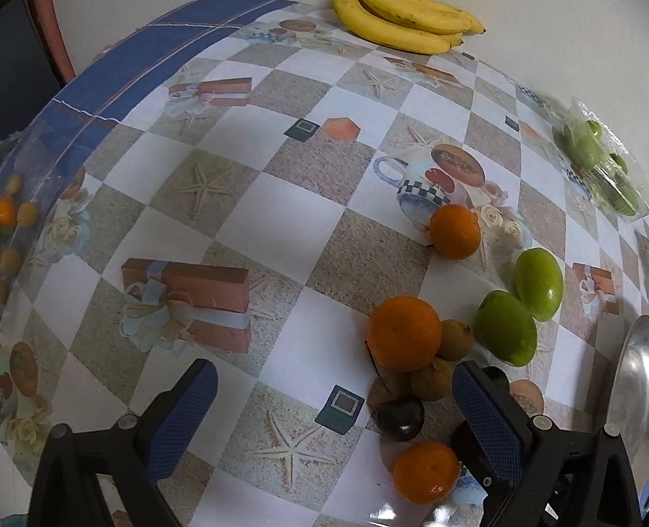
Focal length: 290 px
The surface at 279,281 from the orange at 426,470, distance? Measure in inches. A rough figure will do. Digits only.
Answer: 5
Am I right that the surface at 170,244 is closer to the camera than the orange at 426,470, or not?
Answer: No.
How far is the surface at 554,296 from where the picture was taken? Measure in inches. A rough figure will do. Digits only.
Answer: 6
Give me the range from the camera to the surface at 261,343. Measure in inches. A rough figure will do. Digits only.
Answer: 6
